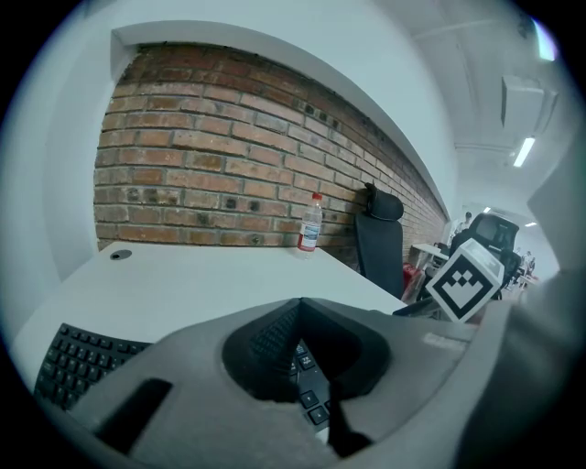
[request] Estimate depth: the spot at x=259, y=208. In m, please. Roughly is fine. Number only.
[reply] 0.46
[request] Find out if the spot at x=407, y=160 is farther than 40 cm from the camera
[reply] yes
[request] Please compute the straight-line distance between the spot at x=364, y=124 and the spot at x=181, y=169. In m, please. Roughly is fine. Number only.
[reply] 0.82
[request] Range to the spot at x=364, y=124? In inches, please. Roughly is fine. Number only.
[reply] 22
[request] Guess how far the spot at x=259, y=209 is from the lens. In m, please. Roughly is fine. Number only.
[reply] 0.46
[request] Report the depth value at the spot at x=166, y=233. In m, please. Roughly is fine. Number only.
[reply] 0.34
